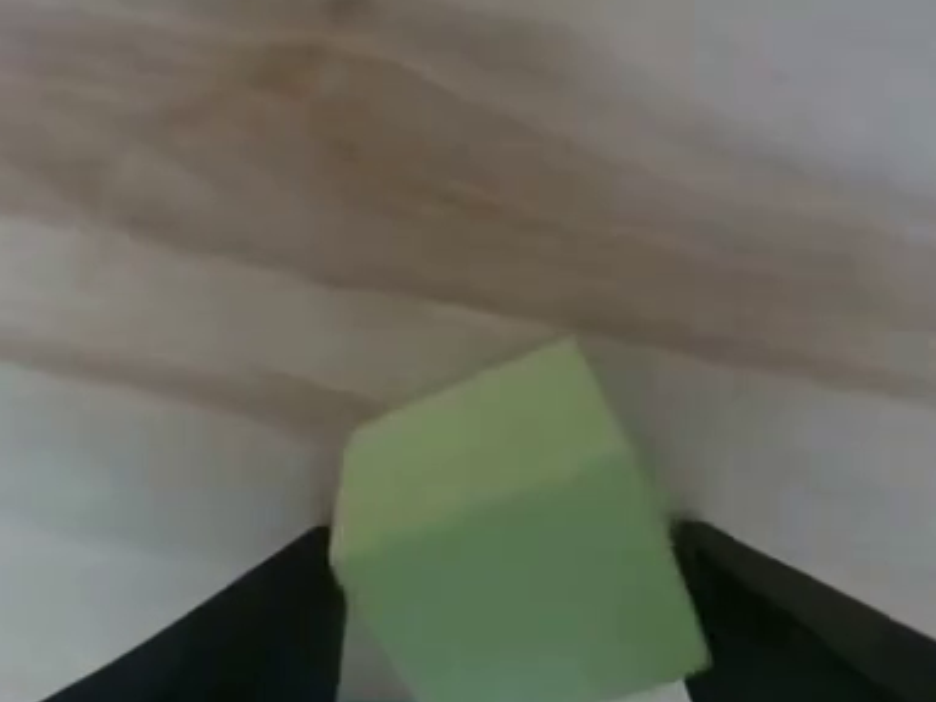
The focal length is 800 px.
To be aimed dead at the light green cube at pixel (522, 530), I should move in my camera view up.
